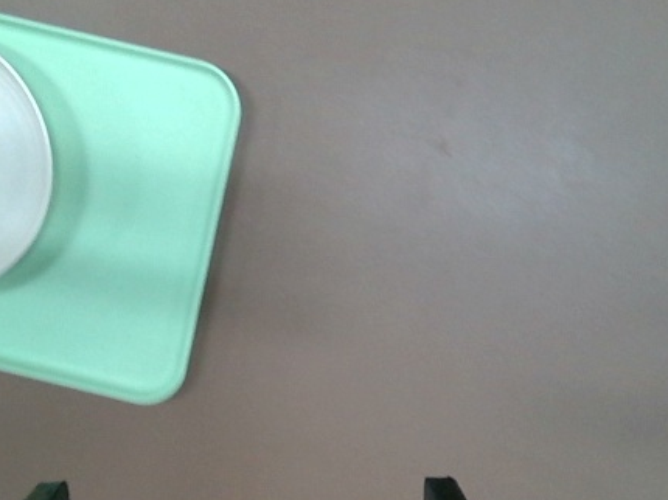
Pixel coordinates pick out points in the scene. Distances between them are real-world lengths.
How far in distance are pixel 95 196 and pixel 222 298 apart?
12.4 centimetres

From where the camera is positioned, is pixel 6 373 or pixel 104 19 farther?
pixel 6 373

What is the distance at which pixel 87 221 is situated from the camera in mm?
446

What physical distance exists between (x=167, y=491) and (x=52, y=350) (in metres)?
0.149

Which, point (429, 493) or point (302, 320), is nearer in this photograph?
point (429, 493)

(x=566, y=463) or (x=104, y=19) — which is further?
(x=566, y=463)

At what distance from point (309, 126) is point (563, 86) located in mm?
183

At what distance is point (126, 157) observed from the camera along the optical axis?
1.444 ft

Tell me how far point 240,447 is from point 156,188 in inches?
8.50

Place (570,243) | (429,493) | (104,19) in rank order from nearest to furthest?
(429,493)
(104,19)
(570,243)

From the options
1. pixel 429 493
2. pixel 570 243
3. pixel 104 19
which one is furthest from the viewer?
pixel 570 243

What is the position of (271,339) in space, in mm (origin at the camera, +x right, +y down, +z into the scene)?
(-49, 70, 464)

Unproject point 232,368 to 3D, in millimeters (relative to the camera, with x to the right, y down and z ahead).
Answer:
(-80, 94, 466)

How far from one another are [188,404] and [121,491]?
0.318ft

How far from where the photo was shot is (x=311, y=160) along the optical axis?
44.7 centimetres

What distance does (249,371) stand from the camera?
0.467m

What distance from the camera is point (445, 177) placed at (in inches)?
17.79

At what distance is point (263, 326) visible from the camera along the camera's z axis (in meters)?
0.463

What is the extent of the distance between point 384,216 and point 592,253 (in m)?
0.158

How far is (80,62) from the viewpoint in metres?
0.429

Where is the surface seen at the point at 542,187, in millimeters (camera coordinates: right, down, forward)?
(152, -46, 455)

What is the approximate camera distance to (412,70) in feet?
1.446

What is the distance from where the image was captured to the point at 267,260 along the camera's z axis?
0.456 meters
